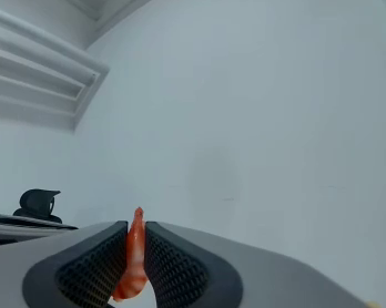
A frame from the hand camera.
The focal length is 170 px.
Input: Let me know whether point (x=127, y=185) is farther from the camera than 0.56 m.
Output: Yes
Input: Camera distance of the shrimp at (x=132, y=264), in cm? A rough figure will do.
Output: 9 cm
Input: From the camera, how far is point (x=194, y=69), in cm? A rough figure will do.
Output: 85 cm
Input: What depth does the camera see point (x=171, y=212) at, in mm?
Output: 836 mm
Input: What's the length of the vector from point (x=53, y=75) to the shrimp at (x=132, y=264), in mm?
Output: 1644 mm
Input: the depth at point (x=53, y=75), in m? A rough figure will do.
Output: 1.02 m
